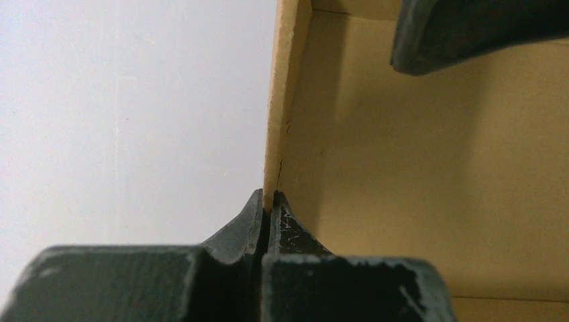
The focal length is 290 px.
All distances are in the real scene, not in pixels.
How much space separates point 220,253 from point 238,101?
34.0 cm

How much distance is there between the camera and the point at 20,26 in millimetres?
262

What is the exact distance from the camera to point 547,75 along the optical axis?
6.61 inches

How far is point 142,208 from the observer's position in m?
0.36

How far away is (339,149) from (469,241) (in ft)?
0.39

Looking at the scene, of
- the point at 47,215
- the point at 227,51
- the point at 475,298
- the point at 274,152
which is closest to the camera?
the point at 274,152

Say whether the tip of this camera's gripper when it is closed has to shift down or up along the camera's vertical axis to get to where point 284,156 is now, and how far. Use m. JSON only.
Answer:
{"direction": "up", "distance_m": 0.021}

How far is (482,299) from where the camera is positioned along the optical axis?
0.698 ft

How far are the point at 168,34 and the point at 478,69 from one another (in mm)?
307

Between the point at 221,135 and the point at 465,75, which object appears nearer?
the point at 465,75

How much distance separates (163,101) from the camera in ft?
1.12

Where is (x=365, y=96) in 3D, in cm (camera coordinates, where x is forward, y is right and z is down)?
(16.8, 4.7, -3.8)

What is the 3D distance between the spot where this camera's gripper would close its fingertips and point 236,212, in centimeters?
29.6

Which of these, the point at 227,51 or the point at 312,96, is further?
the point at 227,51

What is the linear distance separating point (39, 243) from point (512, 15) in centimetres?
41.6

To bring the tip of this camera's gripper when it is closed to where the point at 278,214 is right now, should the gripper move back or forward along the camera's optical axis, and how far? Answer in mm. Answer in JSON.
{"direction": "back", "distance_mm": 41}

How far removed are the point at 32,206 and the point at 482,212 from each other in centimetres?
40.9

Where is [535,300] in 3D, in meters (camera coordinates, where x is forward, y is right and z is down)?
(0.216, 0.189, 0.103)

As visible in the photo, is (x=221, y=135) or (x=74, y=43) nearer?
(x=74, y=43)

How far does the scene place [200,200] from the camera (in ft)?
1.30

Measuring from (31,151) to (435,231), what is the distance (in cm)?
37.2

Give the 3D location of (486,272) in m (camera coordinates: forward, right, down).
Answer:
(0.208, 0.147, 0.080)

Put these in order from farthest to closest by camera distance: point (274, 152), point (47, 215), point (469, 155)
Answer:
1. point (47, 215)
2. point (469, 155)
3. point (274, 152)

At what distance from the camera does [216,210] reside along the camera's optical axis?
0.41m

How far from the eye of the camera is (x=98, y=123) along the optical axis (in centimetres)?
31.2

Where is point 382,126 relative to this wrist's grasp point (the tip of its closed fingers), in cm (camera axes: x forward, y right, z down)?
(2.5, 6.6, -3.9)

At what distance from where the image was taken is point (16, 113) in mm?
274
